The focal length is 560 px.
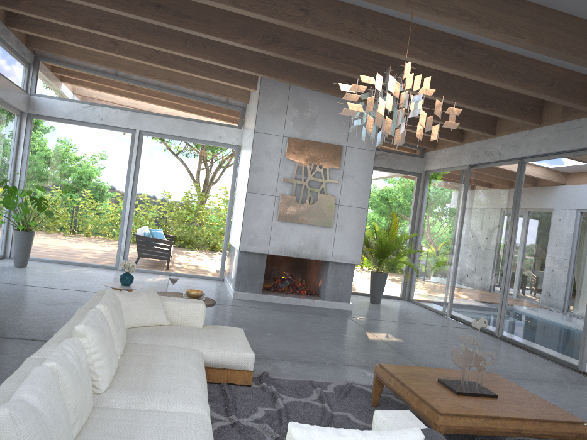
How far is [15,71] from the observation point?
31.3 feet

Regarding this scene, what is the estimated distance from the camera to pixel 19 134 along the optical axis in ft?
33.4

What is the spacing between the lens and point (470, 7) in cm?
509

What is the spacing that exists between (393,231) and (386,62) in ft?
13.0

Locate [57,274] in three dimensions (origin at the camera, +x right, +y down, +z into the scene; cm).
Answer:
(-382, 88, 903)

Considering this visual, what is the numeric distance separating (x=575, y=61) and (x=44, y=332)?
18.7ft

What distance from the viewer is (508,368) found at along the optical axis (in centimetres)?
639

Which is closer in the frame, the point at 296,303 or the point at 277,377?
the point at 277,377

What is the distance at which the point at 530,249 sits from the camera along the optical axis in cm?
799

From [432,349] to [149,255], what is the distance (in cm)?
598

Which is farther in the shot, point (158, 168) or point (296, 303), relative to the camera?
point (158, 168)

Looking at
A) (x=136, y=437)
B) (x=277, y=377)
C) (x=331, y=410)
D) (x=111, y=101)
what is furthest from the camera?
(x=111, y=101)

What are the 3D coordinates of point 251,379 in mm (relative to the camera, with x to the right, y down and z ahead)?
(-334, 1270, 4406)

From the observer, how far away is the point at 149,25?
7954 millimetres

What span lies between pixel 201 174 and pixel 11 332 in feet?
20.0

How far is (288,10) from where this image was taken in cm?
596

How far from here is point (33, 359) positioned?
8.91ft

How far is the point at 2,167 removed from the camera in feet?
31.4

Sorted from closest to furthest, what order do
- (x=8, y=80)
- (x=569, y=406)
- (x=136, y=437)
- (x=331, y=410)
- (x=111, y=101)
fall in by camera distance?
1. (x=136, y=437)
2. (x=331, y=410)
3. (x=569, y=406)
4. (x=8, y=80)
5. (x=111, y=101)

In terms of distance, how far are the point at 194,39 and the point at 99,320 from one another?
582cm

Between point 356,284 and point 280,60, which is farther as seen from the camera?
point 356,284

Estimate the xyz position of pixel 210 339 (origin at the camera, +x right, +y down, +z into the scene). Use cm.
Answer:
(-68, 98, 453)

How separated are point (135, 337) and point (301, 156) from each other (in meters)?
5.25
